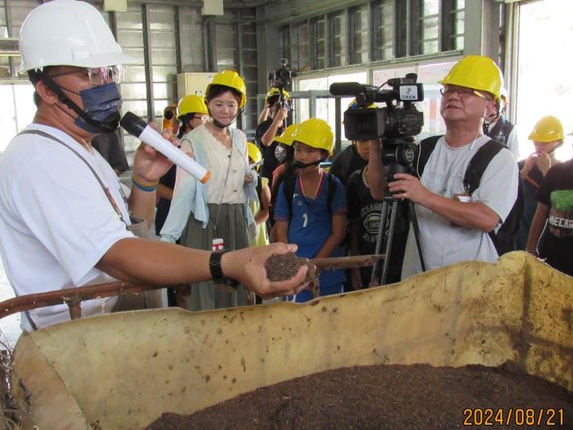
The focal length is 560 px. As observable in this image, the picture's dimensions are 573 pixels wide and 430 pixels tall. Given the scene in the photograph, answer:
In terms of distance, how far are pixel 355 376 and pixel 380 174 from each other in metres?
1.16

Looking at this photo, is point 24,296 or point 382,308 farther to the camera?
point 382,308

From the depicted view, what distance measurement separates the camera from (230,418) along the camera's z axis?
1.36m

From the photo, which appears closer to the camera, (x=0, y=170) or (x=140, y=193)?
(x=0, y=170)

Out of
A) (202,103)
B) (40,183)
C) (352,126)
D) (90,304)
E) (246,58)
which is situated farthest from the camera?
(246,58)

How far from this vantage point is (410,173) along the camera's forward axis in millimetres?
2247

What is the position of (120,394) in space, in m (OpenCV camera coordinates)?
(-0.39, 0.42, 1.28)

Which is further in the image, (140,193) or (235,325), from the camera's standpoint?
(140,193)

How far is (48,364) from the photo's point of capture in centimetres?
102

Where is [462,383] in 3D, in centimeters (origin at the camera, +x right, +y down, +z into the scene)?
(49, 47, 158)

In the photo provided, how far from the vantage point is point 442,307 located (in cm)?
170

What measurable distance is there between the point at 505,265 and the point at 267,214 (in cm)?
228

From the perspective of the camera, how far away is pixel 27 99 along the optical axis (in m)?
9.85

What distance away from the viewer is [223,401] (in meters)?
1.44

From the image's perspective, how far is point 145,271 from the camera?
1.22 m

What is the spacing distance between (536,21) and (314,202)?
12.8ft

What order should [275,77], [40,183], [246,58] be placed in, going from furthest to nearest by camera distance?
[246,58]
[275,77]
[40,183]

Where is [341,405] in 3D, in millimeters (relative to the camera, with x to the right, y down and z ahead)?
(137, 475, 1394)

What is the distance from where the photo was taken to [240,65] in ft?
38.0

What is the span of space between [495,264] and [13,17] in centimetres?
1027

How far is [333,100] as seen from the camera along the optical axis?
9791 millimetres

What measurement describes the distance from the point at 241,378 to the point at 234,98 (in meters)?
2.07

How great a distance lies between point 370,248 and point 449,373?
1.38 m
